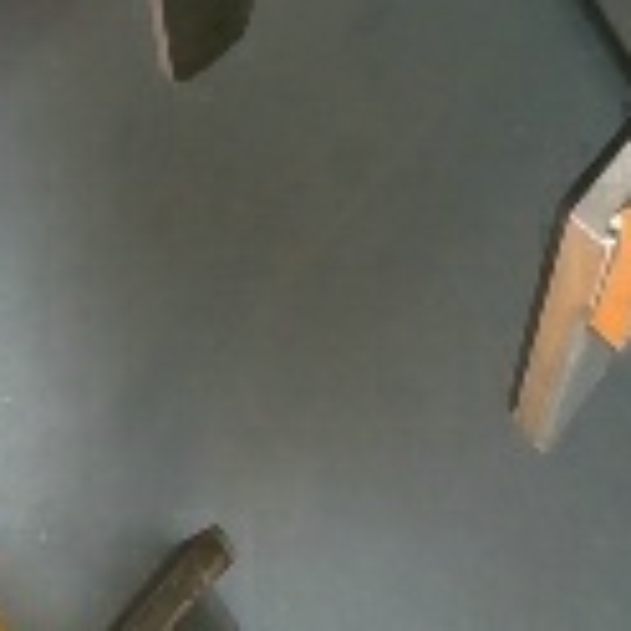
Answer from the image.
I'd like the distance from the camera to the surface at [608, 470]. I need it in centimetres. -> ~26.8 cm.
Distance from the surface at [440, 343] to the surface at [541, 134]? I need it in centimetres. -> ~7.4 cm.
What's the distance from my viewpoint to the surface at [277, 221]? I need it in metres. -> ~0.253 m.
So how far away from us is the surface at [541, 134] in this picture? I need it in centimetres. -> ~28.6 cm.
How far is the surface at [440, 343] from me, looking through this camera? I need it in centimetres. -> ~26.0 cm.
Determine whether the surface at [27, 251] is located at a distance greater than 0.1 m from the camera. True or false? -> True.
